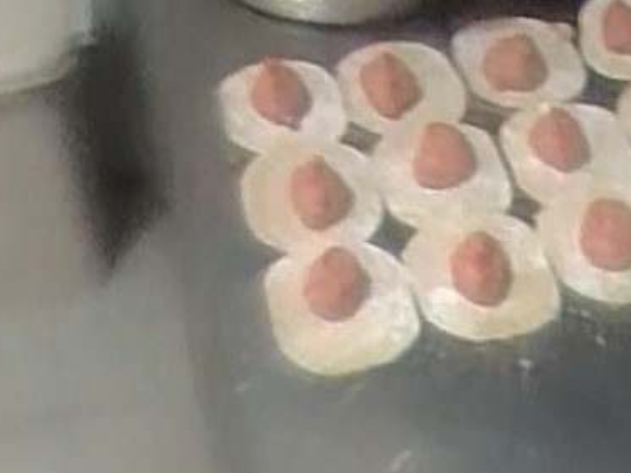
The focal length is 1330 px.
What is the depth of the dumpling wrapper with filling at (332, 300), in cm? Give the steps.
Opposite edges: (265, 307), (417, 308)
True span ~ 7.8 cm
Apparent span = sqrt((417 - 265)**2 + (308 - 307)**2) = 152 px
Distance = focal length * true span / apparent span = 1330 * 7.8 / 152 = 68.2 cm
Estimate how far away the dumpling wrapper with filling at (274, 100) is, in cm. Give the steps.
Opposite edges: (218, 105), (344, 106)
True span ~ 7.5 cm
Apparent span = sqrt((344 - 218)**2 + (106 - 105)**2) = 126 px
Distance = focal length * true span / apparent span = 1330 * 7.5 / 126 = 79.2 cm
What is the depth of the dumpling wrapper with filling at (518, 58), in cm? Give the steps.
Opposite edges: (456, 62), (583, 62)
True span ~ 7.8 cm
Apparent span = 583 - 456 = 127 px
Distance = focal length * true span / apparent span = 1330 * 7.8 / 127 = 81.7 cm
